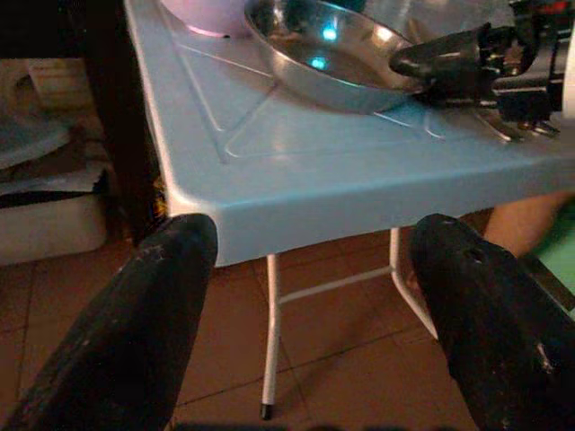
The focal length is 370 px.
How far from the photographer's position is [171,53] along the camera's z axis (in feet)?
0.95

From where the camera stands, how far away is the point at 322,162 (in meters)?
0.20

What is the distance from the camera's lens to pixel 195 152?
0.20m

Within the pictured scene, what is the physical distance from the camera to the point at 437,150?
0.22 meters

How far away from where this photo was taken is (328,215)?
0.19 meters

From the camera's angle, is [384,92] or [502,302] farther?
[384,92]

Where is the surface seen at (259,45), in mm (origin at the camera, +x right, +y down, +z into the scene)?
(-22, -114, 246)

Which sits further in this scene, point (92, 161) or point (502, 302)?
point (92, 161)

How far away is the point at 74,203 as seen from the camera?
32.51 inches

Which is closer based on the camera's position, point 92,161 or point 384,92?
point 384,92

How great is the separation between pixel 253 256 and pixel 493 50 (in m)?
0.19

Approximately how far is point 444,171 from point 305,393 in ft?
2.34

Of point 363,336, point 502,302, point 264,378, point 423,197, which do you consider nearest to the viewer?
point 502,302

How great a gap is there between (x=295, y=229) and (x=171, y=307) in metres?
0.12

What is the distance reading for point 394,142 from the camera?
0.737 ft

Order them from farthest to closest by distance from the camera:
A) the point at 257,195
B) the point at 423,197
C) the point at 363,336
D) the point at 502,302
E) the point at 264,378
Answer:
the point at 363,336 → the point at 264,378 → the point at 423,197 → the point at 257,195 → the point at 502,302

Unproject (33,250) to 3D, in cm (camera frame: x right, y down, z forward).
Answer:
(-62.2, 8.8, 87.8)

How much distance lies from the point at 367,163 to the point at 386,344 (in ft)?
2.55

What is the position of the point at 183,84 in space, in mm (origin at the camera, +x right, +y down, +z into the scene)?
(-75, -90, 253)

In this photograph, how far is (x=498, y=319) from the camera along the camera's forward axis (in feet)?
0.21

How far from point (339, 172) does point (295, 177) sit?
0.081ft

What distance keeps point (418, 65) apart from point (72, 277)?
929mm

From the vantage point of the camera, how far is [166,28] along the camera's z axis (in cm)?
33.0
